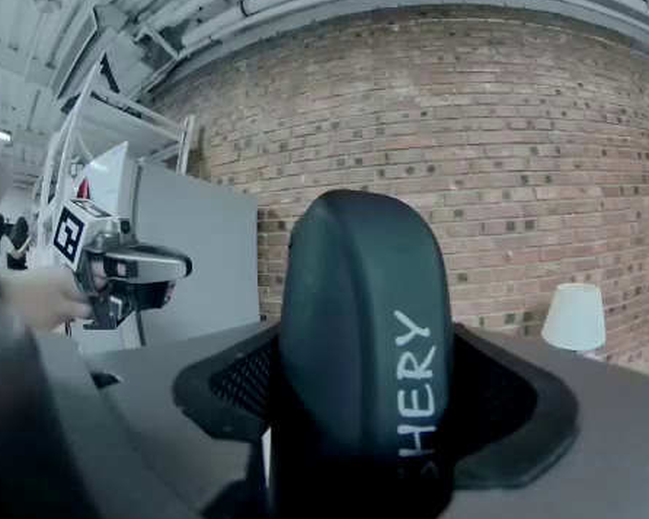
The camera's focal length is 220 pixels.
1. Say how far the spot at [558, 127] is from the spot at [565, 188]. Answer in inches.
11.0 inches
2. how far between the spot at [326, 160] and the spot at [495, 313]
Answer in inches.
36.1 inches
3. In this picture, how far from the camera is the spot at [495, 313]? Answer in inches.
26.4 inches
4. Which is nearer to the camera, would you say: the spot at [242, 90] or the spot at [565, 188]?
The spot at [565, 188]
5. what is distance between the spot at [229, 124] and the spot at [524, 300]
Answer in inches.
64.6 inches
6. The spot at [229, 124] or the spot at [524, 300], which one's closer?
The spot at [524, 300]
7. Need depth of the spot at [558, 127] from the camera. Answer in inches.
18.6 inches
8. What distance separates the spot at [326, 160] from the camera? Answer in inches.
34.0 inches
